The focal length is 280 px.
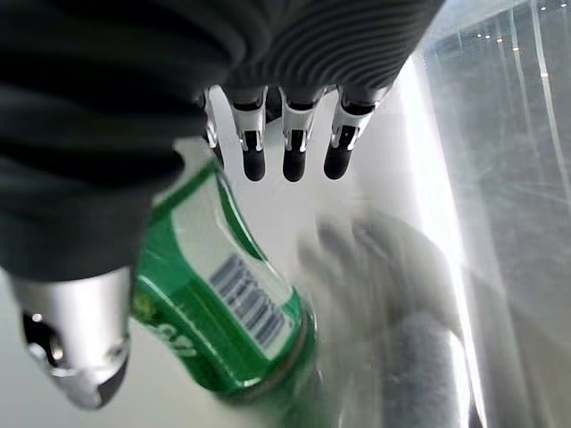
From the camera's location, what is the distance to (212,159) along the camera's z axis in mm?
124

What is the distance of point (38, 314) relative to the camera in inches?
2.36

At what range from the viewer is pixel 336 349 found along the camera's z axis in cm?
24.0

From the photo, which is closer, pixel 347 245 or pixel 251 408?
pixel 251 408

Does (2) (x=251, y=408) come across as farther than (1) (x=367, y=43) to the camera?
Yes

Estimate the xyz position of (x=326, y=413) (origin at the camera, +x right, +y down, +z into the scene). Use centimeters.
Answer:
(4.1, 14.0, 21.2)

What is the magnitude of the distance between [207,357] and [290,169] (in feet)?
0.414

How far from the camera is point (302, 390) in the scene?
208 millimetres

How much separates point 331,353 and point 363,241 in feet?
0.373

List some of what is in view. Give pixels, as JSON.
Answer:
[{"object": "can", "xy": [223, 303]}]

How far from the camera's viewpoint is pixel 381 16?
0.207 feet

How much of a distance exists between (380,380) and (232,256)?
0.182 metres

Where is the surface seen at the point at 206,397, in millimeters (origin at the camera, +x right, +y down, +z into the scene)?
(-44, 114, 189)

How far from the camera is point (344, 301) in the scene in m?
0.262

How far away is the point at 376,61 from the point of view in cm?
8.0

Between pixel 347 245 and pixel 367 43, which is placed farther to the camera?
pixel 347 245

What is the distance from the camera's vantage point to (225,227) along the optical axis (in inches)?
4.93

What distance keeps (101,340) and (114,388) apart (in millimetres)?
23
